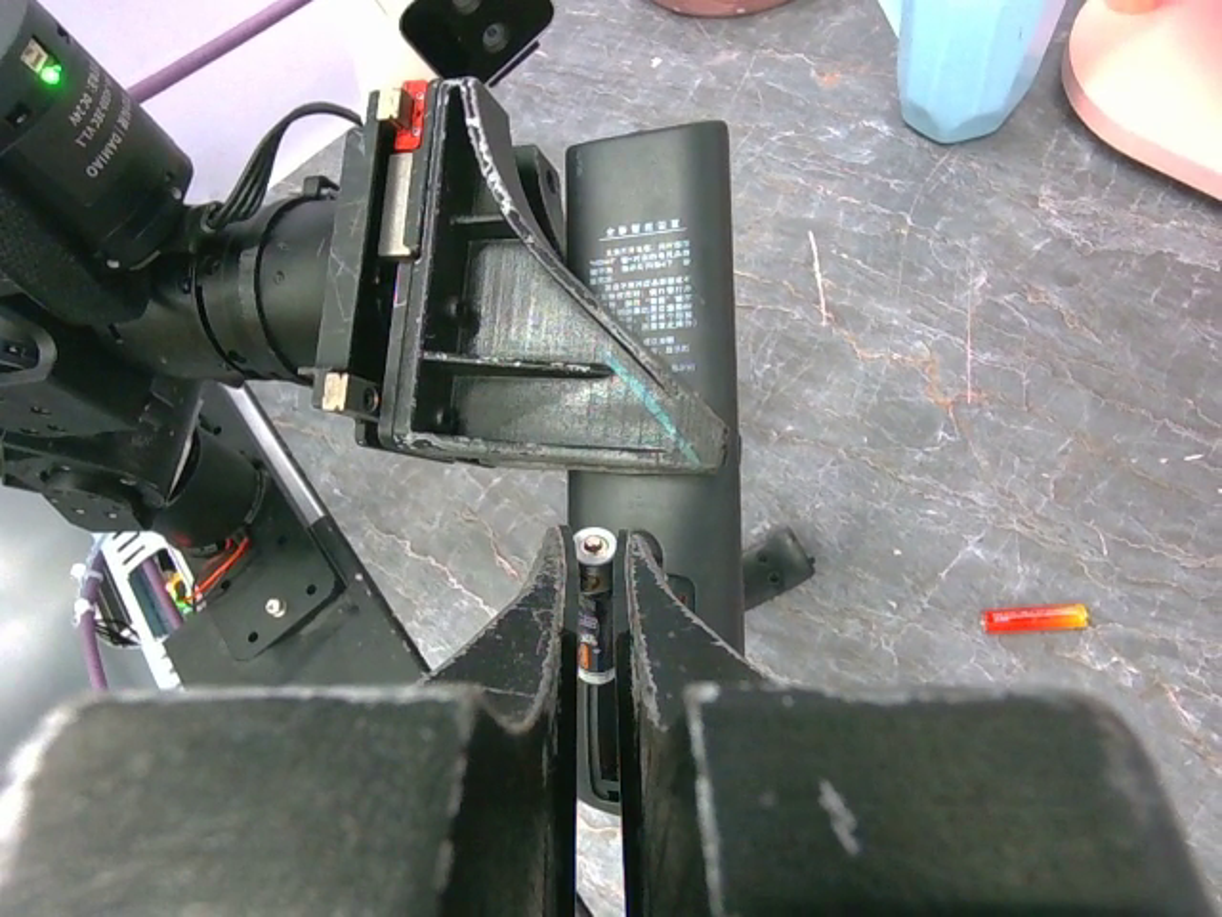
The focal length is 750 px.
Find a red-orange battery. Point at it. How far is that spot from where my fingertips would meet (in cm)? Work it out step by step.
Where the fingertips would meet: pixel (596, 551), depth ≈ 14.9 cm
Red-orange battery: pixel (1033, 618), depth ≈ 33.3 cm
Forward = object depth − fingertip depth = 33.3 − 14.9 = 18.4 cm
Right of the fingertips ≈ 19.4 cm
Down from the fingertips ≈ 5.3 cm
Total distance = √(forward² + right² + down²) = √(18.4² + 19.4² + 5.3²) = 27.3 cm
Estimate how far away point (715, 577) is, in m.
0.19
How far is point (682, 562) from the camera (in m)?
0.19
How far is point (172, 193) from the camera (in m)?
0.22
